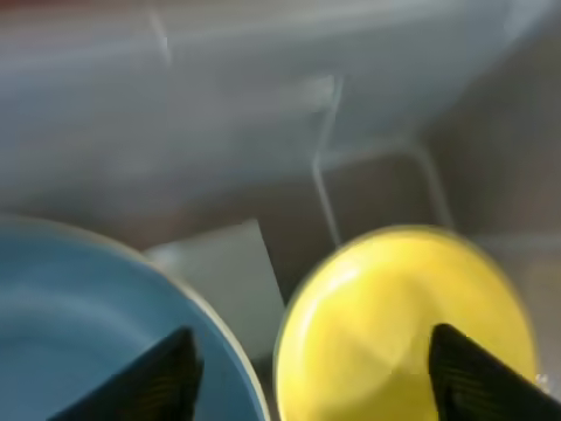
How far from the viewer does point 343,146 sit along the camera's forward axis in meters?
0.226

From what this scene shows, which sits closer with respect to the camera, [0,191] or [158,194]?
[0,191]

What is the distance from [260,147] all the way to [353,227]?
76 mm

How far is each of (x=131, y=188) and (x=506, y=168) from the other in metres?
0.187

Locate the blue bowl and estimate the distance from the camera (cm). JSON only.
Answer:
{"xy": [47, 316], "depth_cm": 17.3}

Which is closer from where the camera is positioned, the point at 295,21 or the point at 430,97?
the point at 295,21

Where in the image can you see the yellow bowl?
(387, 316)

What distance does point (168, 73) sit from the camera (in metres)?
0.108

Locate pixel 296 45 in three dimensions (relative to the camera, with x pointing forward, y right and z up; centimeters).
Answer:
(10.8, 0.5, 4.7)

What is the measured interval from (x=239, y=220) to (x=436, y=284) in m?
0.111

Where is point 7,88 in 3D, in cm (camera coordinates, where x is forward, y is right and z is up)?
(9.8, -6.6, 3.0)

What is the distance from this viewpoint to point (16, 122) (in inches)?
4.49

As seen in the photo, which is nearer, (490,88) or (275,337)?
(490,88)

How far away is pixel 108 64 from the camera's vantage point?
98 mm

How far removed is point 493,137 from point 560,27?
0.058 meters

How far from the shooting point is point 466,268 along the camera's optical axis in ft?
0.561

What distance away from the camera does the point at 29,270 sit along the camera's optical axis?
0.515 ft

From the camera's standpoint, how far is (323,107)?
0.157 meters

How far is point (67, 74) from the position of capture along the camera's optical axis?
0.321ft
